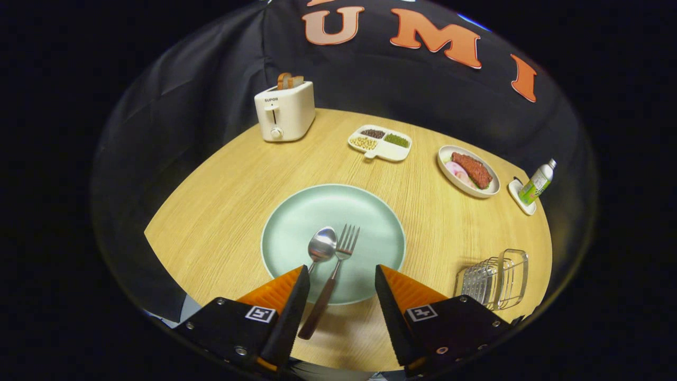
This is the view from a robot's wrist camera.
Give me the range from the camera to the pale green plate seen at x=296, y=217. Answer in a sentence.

From where the picture was taken, the pale green plate seen at x=296, y=217 is about 281 mm away.

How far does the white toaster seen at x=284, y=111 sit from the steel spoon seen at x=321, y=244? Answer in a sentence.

As the crow flies, the steel spoon seen at x=321, y=244 to the white toaster seen at x=284, y=111 is 367 mm.

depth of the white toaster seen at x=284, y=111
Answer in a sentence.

The z-distance from the camera to the white toaster seen at x=284, y=111 is 369 mm.

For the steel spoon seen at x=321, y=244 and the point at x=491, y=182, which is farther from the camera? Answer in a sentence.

In terms of distance to the camera, between the steel spoon seen at x=321, y=244 and the point at x=491, y=182 the larger belongs to the point at x=491, y=182.

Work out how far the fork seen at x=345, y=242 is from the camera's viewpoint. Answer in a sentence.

The fork seen at x=345, y=242 has a depth from the camera of 257 mm.

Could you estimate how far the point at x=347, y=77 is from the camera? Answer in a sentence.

In camera coordinates, the point at x=347, y=77 has a depth of 572 mm.

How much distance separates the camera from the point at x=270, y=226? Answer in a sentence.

The camera sees the point at x=270, y=226 at a depth of 251 mm.

